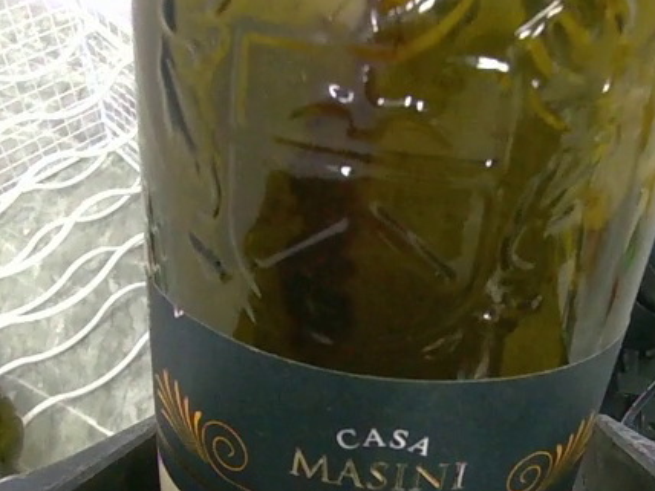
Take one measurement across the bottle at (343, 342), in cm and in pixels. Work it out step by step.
True size ≈ 6.3 cm
Edges: (152, 342), (619, 342)
Size in the image = 619 − 152 = 467 px
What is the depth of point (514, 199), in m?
0.069
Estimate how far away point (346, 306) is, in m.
0.072
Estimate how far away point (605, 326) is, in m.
0.087
